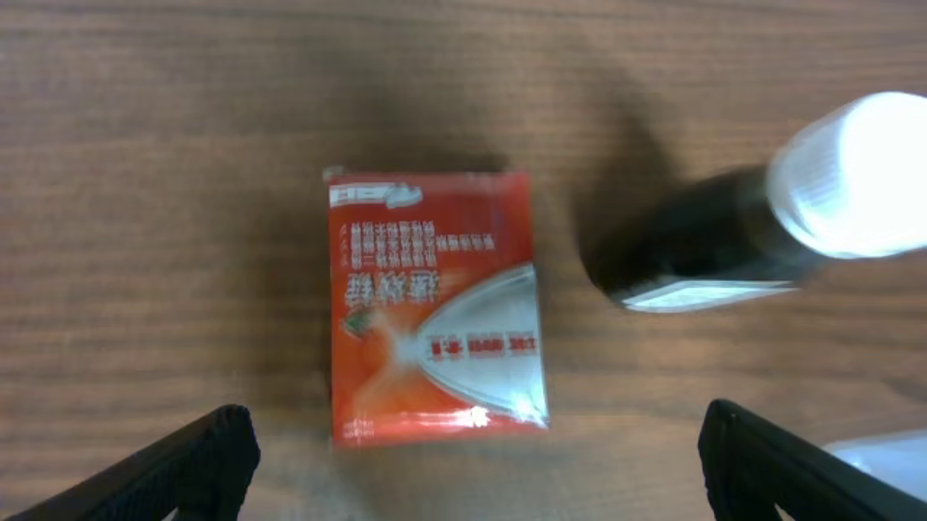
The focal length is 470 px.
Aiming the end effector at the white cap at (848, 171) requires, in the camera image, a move up.
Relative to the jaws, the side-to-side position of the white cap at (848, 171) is 0.080 metres to the right.
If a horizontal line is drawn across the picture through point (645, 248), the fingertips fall below it.
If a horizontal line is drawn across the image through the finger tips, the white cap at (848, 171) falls above it.
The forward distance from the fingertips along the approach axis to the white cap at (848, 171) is 0.025 metres.
